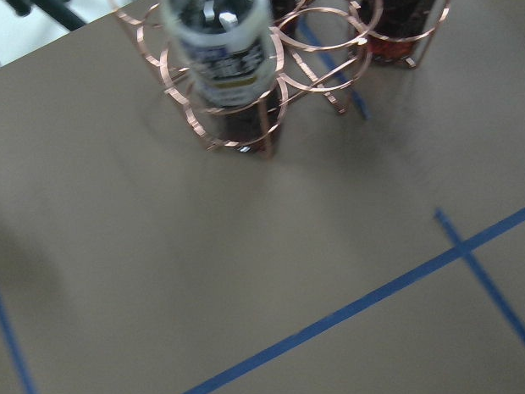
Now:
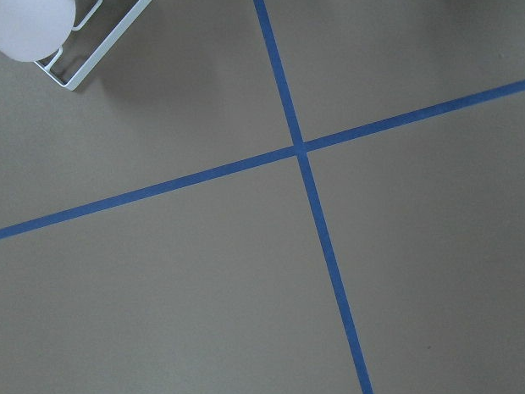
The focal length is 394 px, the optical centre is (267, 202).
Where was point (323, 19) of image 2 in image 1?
[61, 316]
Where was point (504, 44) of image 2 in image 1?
[248, 307]
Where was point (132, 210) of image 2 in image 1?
out of view
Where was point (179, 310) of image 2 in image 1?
out of view
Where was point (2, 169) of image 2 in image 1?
out of view
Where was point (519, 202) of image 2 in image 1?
out of view
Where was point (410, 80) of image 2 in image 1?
[157, 366]
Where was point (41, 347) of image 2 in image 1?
out of view
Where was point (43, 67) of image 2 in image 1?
out of view
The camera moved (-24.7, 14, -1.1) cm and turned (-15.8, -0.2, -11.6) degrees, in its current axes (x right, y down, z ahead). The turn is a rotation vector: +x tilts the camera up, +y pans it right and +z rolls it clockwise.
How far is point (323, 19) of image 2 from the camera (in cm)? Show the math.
Same point in image 1: (61, 316)
Lens distortion: small
Corrected for the turn = (61, 316) rotated by (15.8, 0.2, 11.6) degrees = (61, 163)
Parallax in x = 61 - 323 = -262 px
Pixels from centre = 61 - 267 = -206 px
Depth = (focal length × move right - pixels from centre × move ahead) / parallax = (394 × (-24.7) - (-206) × (-1.1)) / (-262) = (-9731.8 - 226.6) / (-262) = -9958.4 / (-262) = 38.0 cm
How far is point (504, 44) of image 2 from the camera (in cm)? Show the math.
Same point in image 1: (248, 307)
Lens distortion: small
Corrected for the turn = (248, 307) rotated by (15.8, 0.2, 11.6) degrees = (241, 191)
Parallax in x = 241 - 504 = -263 px
Pixels from centre = 241 - 267 = -26 px
Depth = (focal length × move right - pixels from centre × move ahead) / parallax = (394 × (-24.7) - (-26) × (-1.1)) / (-263) = (-9731.8 - 28.6) / (-263) = -9760.4 / (-263) = 37.1 cm
